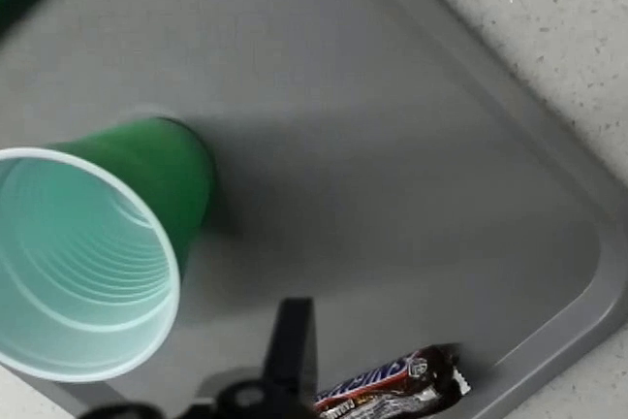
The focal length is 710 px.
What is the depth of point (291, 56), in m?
0.33
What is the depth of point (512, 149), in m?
0.34
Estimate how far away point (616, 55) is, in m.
0.33
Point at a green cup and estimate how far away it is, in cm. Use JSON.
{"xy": [62, 222], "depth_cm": 30.3}
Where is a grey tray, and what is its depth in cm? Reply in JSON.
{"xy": [420, 205], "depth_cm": 35.7}
